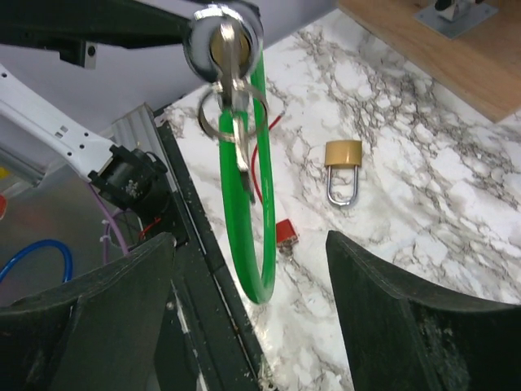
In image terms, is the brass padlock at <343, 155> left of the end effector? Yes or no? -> no
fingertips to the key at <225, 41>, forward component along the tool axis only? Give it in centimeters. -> The gripper's remaining advance to be level with the key at <225, 41> is 0.9 centimeters.
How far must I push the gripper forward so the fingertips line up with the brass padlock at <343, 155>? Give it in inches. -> In the pointing direction, the distance still to close between the jaws and the brass padlock at <343, 155> is 11.5 inches.
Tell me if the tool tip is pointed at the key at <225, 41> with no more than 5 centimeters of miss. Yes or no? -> no
